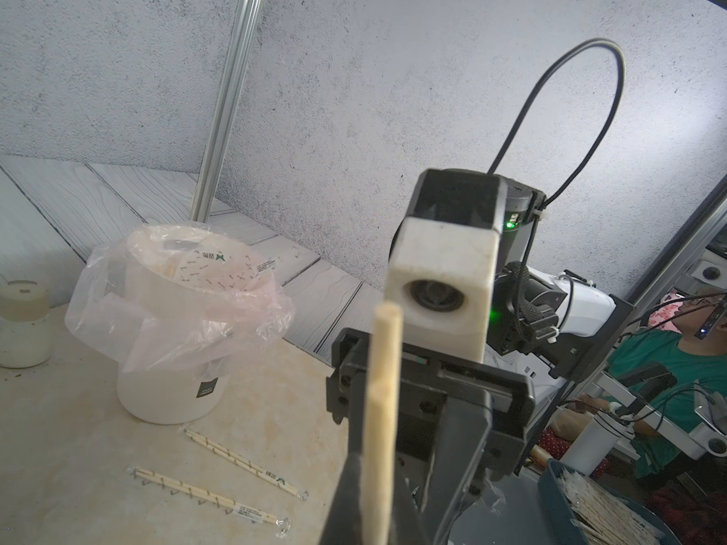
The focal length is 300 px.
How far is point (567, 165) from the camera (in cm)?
61.8
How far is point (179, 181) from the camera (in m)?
0.718
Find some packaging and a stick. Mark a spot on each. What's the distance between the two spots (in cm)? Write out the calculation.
Packaging: pixel (181, 303), depth ~ 37.2 cm
Stick: pixel (217, 449), depth ~ 47.0 cm
Offset in the image plane ~ 21.5 cm
Depth offset = 47.0 - 37.2 = 9.8 cm
Straight-line distance = sqrt(offset in the image plane**2 + depth offset**2) = sqrt(21.5**2 + 9.8**2) = 23.6 cm
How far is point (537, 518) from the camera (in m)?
0.666
